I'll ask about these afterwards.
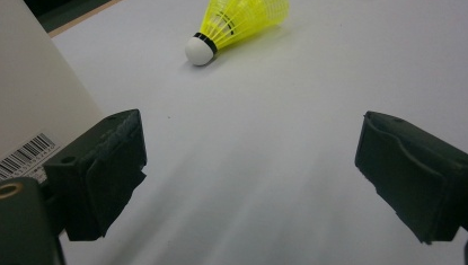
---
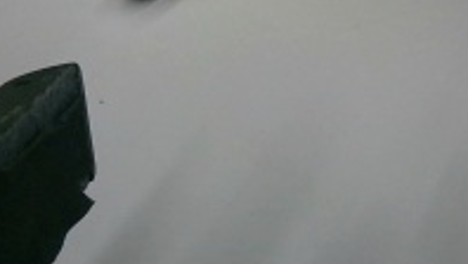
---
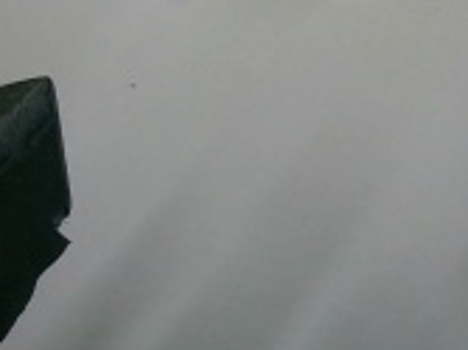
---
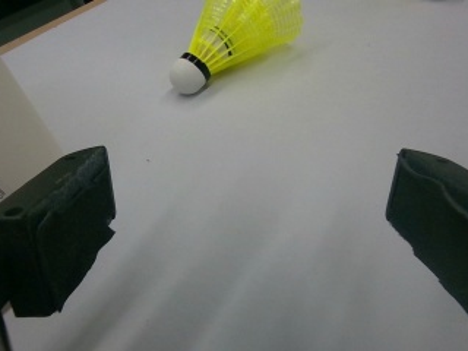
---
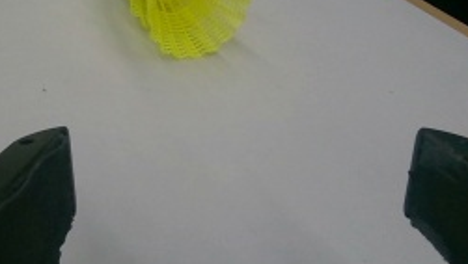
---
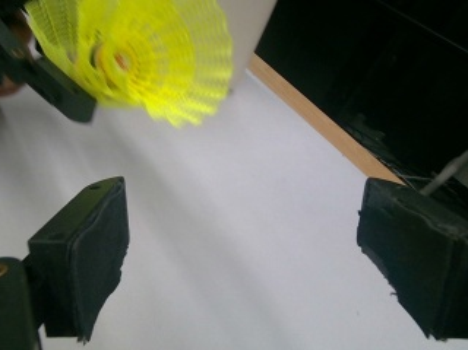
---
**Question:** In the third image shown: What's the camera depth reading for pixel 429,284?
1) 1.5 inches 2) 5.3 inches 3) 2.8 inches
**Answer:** 2) 5.3 inches

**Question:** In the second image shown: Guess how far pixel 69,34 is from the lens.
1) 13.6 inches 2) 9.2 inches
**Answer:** 2) 9.2 inches

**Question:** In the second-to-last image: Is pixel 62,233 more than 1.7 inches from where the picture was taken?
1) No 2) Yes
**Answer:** 2) Yes

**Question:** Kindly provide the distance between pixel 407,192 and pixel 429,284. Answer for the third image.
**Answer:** 1.0 inches

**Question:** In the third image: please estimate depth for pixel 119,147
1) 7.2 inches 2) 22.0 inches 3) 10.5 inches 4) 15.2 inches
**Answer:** 1) 7.2 inches

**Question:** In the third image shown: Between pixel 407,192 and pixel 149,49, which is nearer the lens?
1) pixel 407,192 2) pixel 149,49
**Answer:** 1) pixel 407,192

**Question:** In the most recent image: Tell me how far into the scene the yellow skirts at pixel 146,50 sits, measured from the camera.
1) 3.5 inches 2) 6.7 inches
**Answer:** 2) 6.7 inches

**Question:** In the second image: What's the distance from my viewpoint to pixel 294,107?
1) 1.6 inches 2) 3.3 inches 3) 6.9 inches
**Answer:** 3) 6.9 inches

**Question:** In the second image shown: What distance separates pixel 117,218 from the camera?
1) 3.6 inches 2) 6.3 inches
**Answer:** 2) 6.3 inches

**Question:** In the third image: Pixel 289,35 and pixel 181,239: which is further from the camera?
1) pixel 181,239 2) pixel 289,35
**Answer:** 2) pixel 289,35

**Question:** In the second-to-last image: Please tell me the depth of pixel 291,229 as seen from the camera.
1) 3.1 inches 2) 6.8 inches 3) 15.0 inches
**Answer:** 2) 6.8 inches

